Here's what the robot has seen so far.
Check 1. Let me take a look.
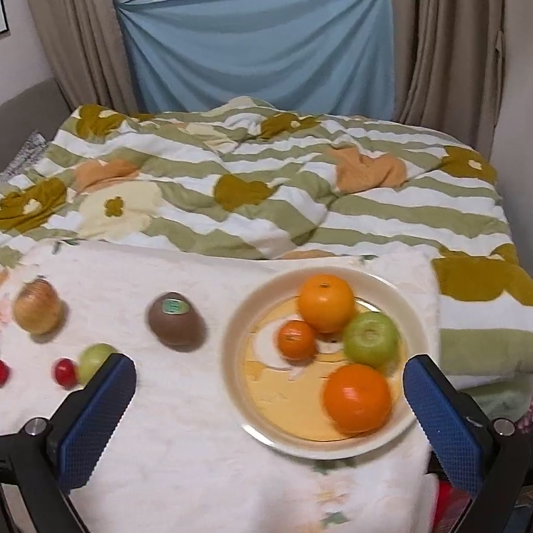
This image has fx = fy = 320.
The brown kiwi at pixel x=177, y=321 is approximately 68 millimeters in width.
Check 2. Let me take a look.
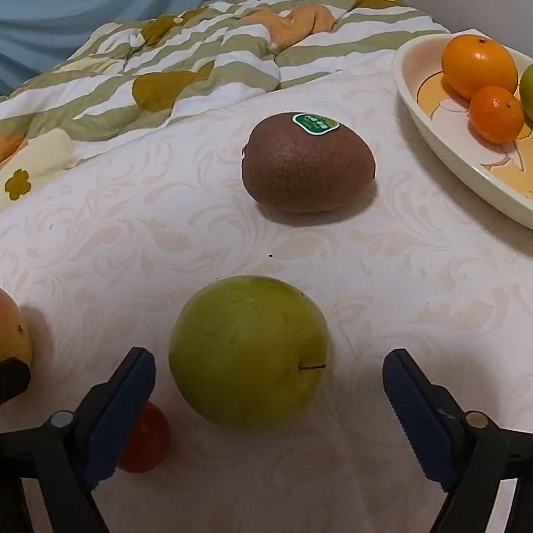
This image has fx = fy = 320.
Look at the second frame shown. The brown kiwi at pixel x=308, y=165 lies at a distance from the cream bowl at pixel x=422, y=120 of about 67 millimeters.
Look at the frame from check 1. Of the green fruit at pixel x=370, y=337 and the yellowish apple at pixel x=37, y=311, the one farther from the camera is the yellowish apple.
